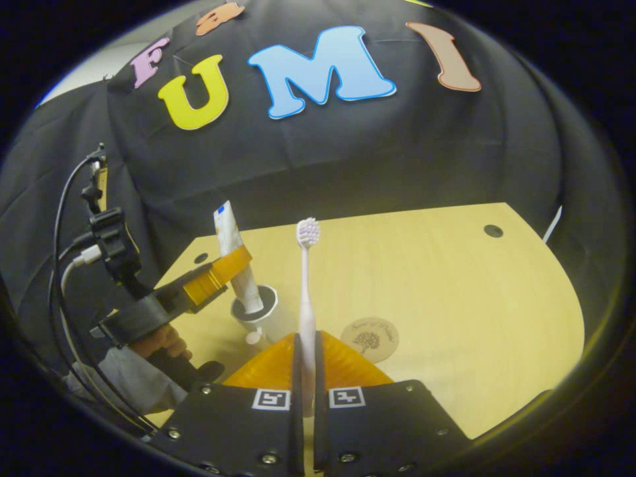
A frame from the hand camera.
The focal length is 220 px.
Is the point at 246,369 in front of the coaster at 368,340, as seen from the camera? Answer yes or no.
yes

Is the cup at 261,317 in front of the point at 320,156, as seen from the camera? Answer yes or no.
yes

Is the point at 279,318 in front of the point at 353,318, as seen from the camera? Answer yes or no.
yes

